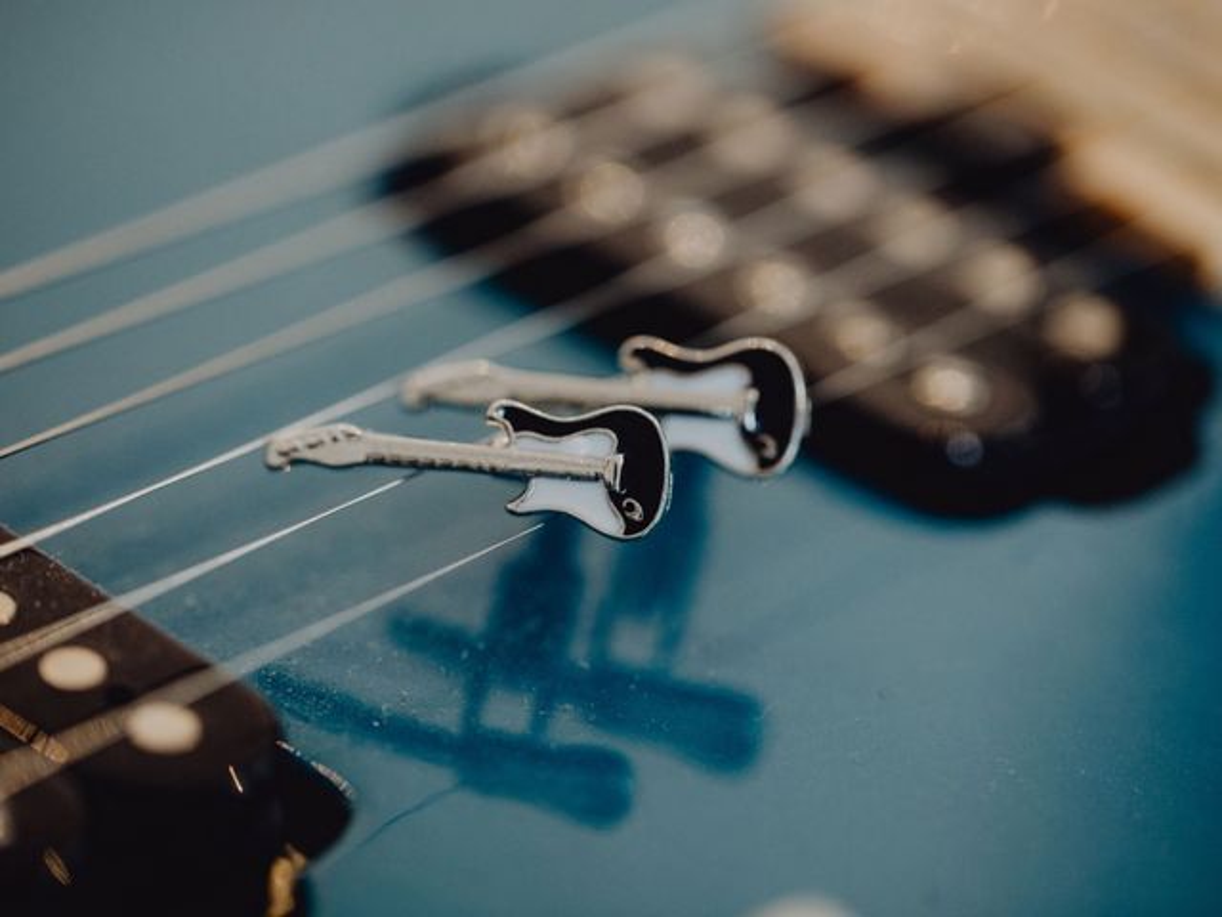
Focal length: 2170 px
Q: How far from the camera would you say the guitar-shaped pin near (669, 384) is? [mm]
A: approximately 160 mm
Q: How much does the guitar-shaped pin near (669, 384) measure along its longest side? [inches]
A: approximately 1.1 in
